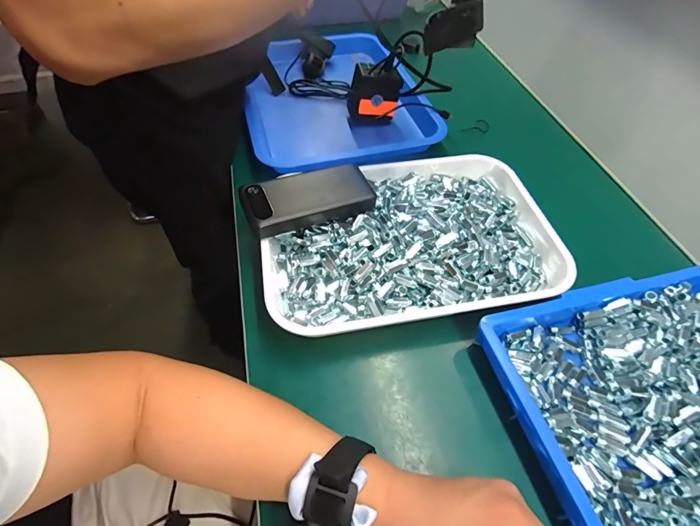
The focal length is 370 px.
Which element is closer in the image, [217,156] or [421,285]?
[421,285]

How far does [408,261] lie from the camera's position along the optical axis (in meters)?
0.418

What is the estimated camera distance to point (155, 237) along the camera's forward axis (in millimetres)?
1432

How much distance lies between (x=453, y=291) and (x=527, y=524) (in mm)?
221

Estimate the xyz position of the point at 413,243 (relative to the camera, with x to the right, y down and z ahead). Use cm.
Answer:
(7.3, -2.2, 42.4)

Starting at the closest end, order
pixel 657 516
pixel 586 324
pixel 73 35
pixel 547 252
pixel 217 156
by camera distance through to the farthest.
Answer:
pixel 73 35 < pixel 657 516 < pixel 586 324 < pixel 547 252 < pixel 217 156

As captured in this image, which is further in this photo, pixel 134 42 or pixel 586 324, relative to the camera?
pixel 586 324

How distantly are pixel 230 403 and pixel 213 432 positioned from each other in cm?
2.3

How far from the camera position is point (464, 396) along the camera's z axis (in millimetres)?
361

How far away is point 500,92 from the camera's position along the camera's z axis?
1.990ft

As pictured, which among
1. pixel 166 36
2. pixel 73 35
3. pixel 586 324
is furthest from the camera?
pixel 586 324

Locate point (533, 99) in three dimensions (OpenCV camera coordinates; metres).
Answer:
(0.299, -0.266, 0.595)

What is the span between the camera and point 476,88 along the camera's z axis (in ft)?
2.004

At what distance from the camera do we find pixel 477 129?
2.069ft

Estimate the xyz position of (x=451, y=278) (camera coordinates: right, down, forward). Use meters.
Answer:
(0.113, 0.018, 0.407)

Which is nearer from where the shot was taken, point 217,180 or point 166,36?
point 166,36

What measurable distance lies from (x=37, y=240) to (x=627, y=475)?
183.1 centimetres

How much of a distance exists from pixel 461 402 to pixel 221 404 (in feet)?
0.733

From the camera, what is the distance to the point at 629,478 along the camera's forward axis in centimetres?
31.9

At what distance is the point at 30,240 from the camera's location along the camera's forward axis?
1410 millimetres

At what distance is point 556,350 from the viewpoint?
384 millimetres

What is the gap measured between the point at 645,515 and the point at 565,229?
452 mm
